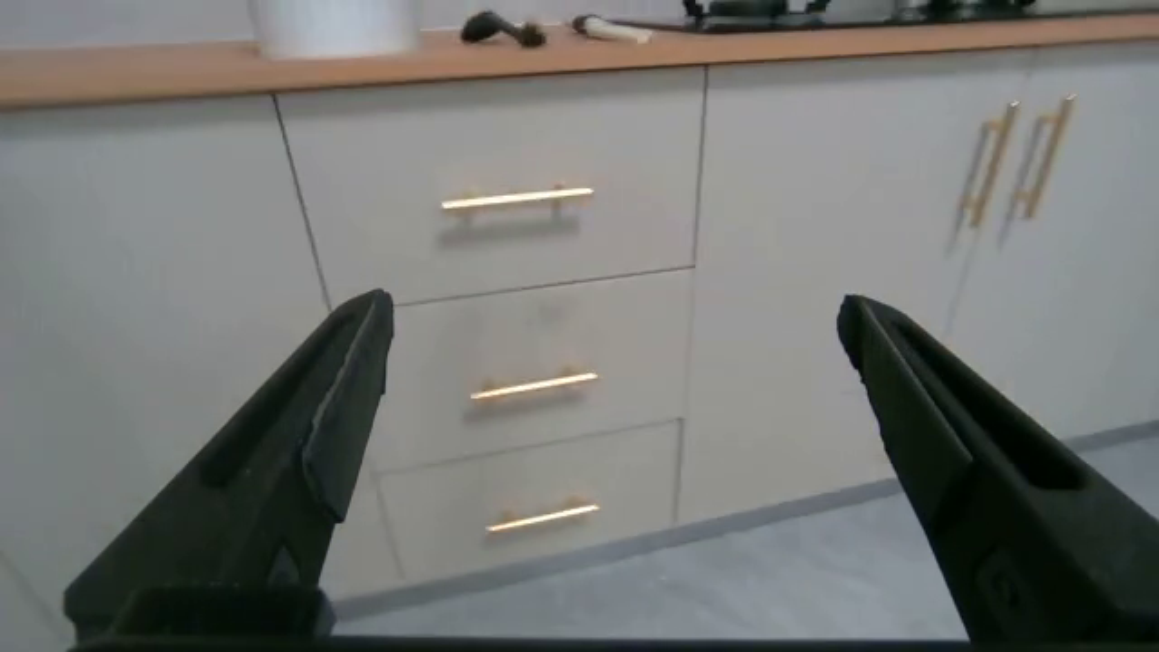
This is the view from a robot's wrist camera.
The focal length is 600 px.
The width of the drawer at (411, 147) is 20 cm.
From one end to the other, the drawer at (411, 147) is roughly 39 cm.
